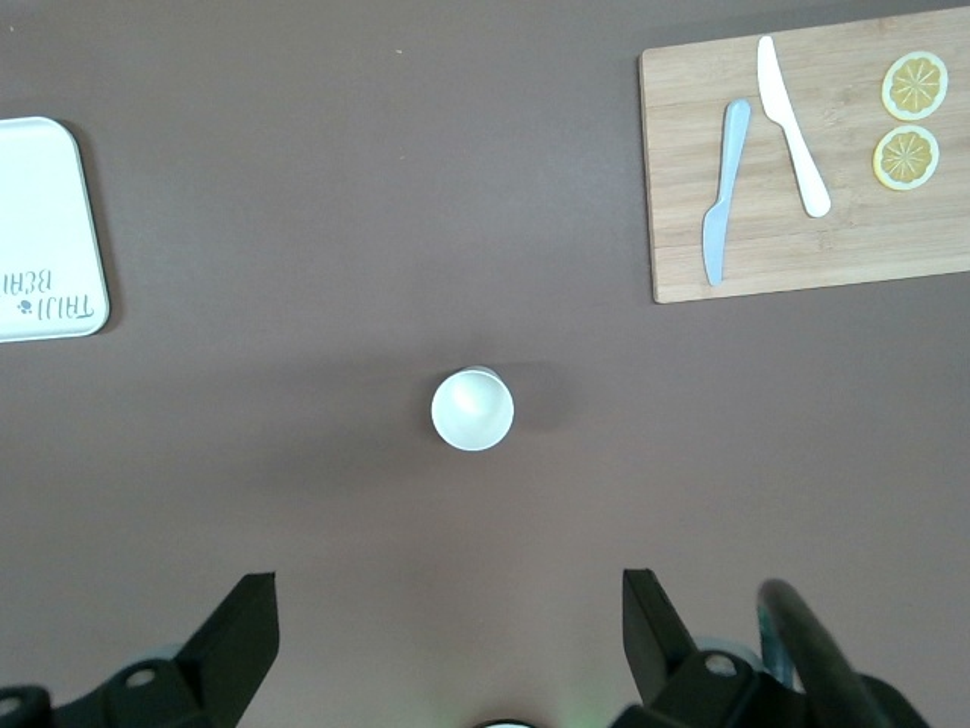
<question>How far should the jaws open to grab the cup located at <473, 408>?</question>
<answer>7.6 centimetres</answer>
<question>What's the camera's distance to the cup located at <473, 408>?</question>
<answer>56.1 centimetres</answer>
